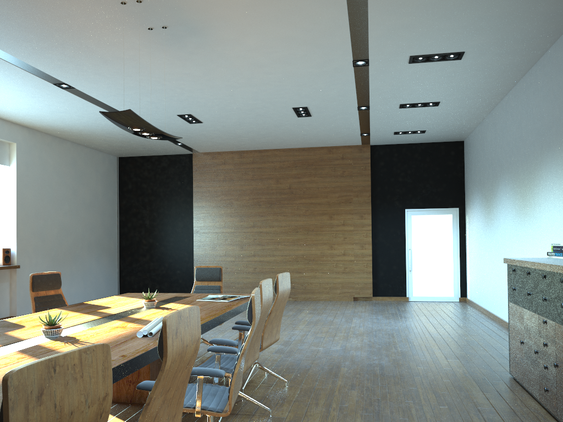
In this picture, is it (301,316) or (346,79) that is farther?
(301,316)

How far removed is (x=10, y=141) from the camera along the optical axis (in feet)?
29.6

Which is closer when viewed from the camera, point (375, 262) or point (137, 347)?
point (137, 347)

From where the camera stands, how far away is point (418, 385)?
4801 millimetres

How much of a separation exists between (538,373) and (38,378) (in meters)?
4.16

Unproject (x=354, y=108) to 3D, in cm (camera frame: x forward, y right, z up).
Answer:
(839, 125, 215)

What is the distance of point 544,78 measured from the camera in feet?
19.8

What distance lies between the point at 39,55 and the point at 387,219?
26.5 ft

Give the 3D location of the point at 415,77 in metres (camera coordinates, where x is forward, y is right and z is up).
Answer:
(6.83, 1.88, 2.19)

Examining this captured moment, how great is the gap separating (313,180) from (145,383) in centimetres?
952

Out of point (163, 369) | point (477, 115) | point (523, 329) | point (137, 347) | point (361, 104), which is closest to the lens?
point (163, 369)

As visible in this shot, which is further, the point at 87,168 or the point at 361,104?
the point at 87,168

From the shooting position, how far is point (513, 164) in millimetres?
7409

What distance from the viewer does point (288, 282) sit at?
497 cm

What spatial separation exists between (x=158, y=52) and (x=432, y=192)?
7.56 m

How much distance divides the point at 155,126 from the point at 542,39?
6.69 metres

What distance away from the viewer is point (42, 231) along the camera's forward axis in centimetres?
985

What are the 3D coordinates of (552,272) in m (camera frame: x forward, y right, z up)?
(3.84, 2.14, -0.31)

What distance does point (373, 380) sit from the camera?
499cm

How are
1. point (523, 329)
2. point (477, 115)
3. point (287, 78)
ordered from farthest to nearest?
1. point (477, 115)
2. point (287, 78)
3. point (523, 329)

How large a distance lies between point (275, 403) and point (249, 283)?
7.74 m

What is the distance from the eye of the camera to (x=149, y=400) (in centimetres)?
207

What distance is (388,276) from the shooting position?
1151cm
